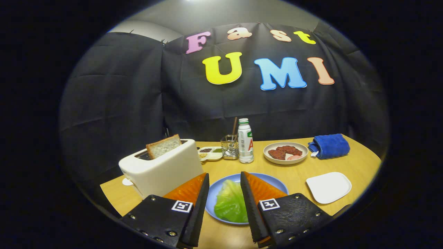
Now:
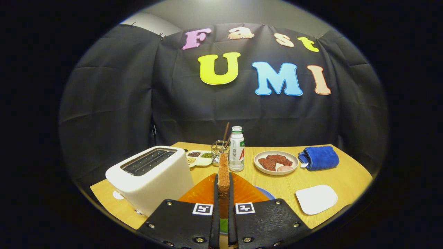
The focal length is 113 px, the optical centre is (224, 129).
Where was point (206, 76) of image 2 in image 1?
[212, 76]
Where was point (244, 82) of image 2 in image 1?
[249, 79]
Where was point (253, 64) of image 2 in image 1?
[255, 61]
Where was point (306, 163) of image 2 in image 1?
[316, 152]
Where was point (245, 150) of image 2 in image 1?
[255, 143]
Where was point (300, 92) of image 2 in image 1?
[304, 84]
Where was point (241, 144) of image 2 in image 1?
[249, 135]
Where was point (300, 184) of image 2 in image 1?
[311, 172]
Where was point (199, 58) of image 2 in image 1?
[203, 61]
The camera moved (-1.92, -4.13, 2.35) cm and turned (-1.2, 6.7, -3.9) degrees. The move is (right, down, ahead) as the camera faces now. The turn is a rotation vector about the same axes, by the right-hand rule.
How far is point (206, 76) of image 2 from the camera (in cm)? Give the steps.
Same point in image 1: (212, 76)
Lens distortion: too large to triangulate
Depth ≈ 69.9 cm
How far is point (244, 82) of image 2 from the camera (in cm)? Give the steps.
Same point in image 1: (249, 79)
Lens distortion: too large to triangulate
Depth ≈ 67.2 cm
